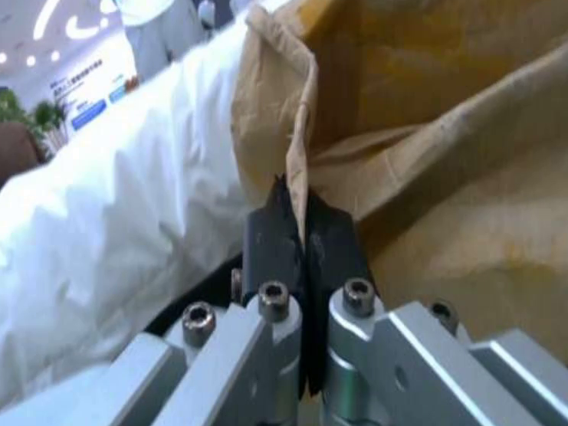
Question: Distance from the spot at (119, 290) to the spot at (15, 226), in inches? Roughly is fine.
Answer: About 6 inches

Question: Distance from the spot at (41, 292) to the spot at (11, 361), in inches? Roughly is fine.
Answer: About 3 inches

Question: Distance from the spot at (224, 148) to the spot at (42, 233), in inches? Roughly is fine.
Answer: About 11 inches

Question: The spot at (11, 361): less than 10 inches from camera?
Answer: No

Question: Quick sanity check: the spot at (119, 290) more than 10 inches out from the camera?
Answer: Yes

